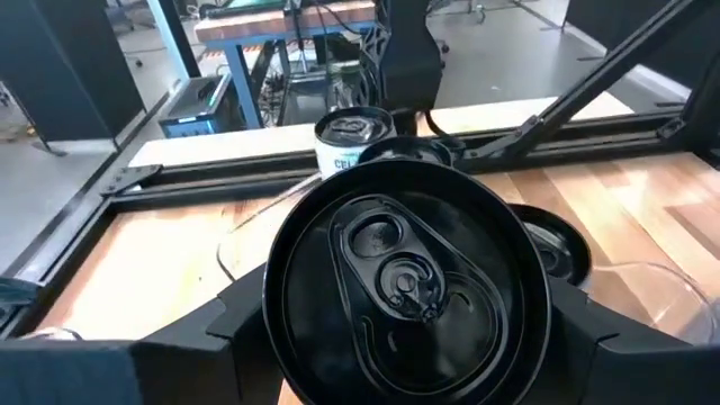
Q1. Now determine: the soda can seen at (406, 280) or the spot at (45, 214), which is farther from the camera?
A1. The spot at (45, 214).

Q2. how far the soda can seen at (406, 280) from the spot at (548, 21)
Round it.
A2. Approximately 4.34m.

Q3. If I'm looking through this camera, how far away is the spot at (144, 234)? Round it.
A3. Approximately 0.43m.

Q4. How much extra depth does the spot at (244, 51) have over the spot at (236, 172)? Round it.
A4. Approximately 0.99m.

Q5. does the spot at (548, 21) sit closer to the lens than the spot at (497, 250) does
Write 1 for yes and 0 for no.
A5. 0

Q6. Need depth of the spot at (98, 251) from the camera. Round it.
A6. Approximately 0.41m.

Q7. Calculate the distance from the spot at (236, 172) to the spot at (244, 51). Round it.
A7. Approximately 1.19m.

